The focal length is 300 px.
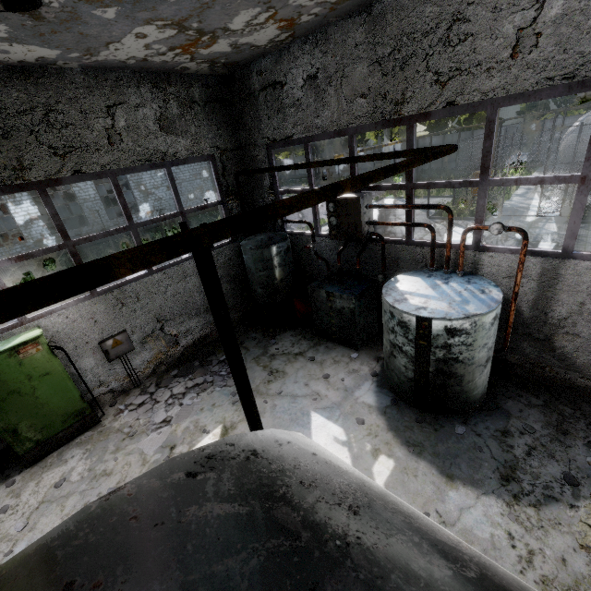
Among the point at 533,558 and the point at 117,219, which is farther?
the point at 117,219

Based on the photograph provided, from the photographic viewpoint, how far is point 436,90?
5016 millimetres

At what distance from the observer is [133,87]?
6.42 m

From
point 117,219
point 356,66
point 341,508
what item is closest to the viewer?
point 341,508

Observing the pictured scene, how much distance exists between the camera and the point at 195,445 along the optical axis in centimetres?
584

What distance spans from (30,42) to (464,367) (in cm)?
853

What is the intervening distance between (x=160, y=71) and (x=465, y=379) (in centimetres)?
908

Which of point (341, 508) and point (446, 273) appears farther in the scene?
point (446, 273)

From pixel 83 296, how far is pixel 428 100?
794cm

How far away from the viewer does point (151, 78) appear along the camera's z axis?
21.8 ft

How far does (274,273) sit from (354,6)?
5694mm

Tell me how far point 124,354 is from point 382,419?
6.21 meters

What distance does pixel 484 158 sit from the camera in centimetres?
501

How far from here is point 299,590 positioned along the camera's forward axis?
0.98 metres

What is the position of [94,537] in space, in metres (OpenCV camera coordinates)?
(-0.75, 0.91, 1.11)

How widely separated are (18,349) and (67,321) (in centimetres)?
100

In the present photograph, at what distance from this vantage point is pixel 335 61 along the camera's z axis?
5.91 m

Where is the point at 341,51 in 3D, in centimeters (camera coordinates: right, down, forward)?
(89, -476, 575)

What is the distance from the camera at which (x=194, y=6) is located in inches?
166

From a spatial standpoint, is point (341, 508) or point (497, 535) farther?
point (497, 535)

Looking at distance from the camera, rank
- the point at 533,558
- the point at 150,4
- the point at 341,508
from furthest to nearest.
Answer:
the point at 150,4, the point at 533,558, the point at 341,508

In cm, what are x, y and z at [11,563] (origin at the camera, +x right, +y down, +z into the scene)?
(-101, 96, 105)

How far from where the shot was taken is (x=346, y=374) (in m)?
6.95
